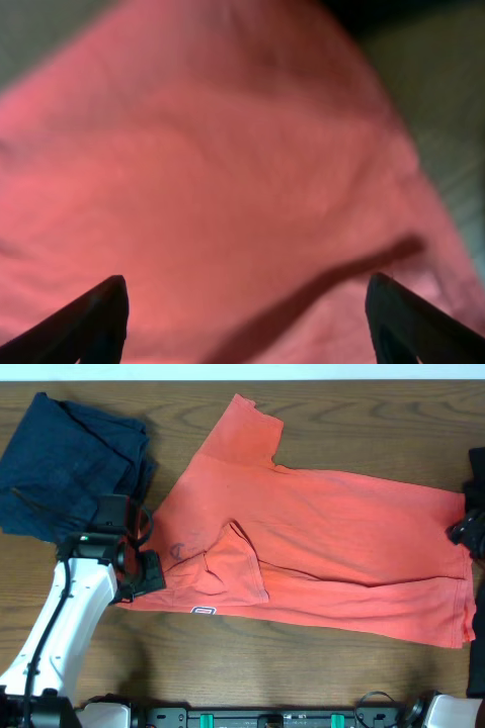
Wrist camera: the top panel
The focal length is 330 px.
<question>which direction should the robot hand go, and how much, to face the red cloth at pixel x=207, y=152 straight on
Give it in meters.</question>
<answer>Left: 0.023 m, then up: 0.004 m.</answer>
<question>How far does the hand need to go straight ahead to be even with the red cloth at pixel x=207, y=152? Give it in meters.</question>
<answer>0.118 m.</answer>
